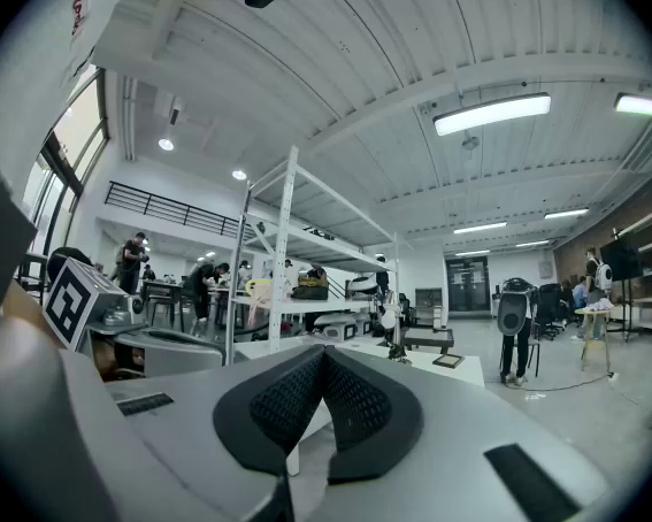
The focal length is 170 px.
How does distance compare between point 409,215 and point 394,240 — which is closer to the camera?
point 394,240

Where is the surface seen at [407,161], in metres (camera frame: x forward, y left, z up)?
(2.092, -1.151, 1.394)

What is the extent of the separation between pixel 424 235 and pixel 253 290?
4736 mm

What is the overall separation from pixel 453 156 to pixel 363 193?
159.4cm

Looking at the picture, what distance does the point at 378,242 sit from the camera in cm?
243.6

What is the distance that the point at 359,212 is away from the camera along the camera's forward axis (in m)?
1.589

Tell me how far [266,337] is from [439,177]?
3.359 meters

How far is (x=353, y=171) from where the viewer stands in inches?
95.56

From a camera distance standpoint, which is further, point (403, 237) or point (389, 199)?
point (403, 237)

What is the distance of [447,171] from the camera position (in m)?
2.142

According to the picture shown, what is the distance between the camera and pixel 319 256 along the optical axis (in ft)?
5.501

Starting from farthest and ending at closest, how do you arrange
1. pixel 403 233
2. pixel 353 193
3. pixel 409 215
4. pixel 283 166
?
pixel 403 233 → pixel 409 215 → pixel 353 193 → pixel 283 166

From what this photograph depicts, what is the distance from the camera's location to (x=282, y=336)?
5.992 ft

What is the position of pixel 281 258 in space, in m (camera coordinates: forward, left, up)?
(0.854, 0.226, 0.014)

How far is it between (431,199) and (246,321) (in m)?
4.020

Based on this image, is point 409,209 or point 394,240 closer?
point 394,240

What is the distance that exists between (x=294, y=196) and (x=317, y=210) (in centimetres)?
31.1

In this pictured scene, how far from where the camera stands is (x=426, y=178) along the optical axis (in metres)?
2.391

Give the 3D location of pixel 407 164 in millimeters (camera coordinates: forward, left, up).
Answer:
(2158, -1179, 1379)

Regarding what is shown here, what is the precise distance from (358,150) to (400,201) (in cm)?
145.0

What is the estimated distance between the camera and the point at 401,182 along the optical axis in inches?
100.92

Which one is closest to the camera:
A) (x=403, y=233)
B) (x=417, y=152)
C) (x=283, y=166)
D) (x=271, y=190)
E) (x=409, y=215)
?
(x=283, y=166)

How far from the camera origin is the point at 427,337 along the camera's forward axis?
1.559 m
